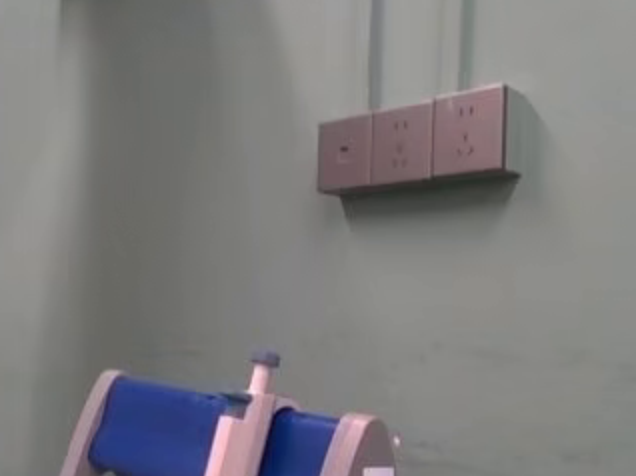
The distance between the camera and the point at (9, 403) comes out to 63.2 in.
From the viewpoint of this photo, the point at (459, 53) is 34.8 in away.
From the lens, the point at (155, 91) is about 52.1 in away.
